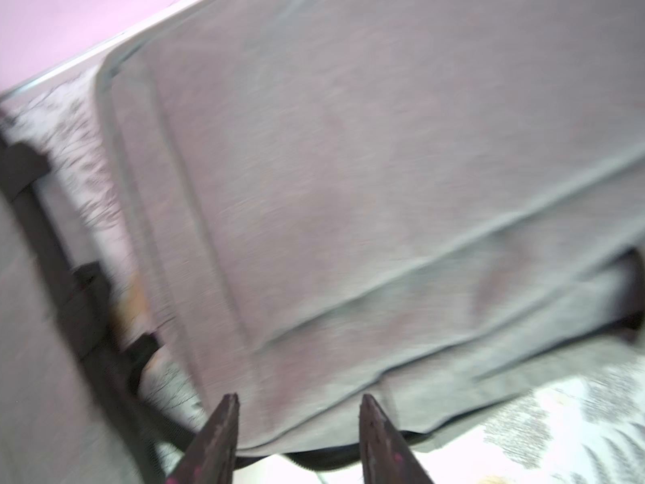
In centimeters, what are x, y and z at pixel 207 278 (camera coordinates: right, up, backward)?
(-7.0, -2.1, -15.9)

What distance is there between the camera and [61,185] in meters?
0.232

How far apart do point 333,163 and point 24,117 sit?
33.7 cm

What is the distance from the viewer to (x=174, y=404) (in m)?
0.196

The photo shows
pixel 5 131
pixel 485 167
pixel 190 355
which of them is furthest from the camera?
pixel 5 131

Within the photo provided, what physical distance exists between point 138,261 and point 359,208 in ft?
0.479

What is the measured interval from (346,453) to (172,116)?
23.2cm

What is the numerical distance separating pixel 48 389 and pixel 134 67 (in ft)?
0.720

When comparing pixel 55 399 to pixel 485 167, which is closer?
pixel 485 167

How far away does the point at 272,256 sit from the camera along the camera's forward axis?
14.7 cm

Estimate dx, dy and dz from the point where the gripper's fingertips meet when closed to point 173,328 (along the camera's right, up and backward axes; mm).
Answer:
(-88, 1, -70)

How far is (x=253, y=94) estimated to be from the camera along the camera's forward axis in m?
0.168

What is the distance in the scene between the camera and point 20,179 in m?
0.204

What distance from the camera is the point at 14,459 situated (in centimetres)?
16.0

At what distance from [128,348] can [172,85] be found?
181mm

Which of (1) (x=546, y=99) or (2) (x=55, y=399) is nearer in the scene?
(1) (x=546, y=99)

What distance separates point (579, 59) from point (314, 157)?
130 mm

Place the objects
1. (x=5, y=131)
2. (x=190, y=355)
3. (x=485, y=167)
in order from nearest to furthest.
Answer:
(x=485, y=167) → (x=190, y=355) → (x=5, y=131)

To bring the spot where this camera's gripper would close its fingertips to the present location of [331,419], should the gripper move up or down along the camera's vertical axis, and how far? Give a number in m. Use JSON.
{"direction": "down", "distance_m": 0.039}

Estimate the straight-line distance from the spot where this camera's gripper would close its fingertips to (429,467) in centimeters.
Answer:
17.9

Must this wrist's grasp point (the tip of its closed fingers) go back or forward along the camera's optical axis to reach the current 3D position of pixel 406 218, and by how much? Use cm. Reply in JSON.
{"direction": "forward", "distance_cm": 3.8}

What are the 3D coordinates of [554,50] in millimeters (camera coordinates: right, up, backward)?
(111, 86, -140)

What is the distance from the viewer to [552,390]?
0.228 m

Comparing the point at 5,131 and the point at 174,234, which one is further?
the point at 5,131

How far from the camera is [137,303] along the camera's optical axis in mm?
217

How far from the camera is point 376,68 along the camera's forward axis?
6.19 inches

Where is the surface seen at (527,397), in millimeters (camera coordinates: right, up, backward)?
(163, -116, -225)
